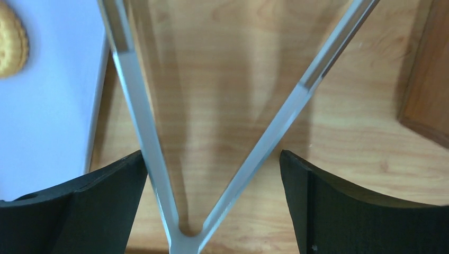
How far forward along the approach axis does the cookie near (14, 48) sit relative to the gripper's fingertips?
3.2 cm forward.
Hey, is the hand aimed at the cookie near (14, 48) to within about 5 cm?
no
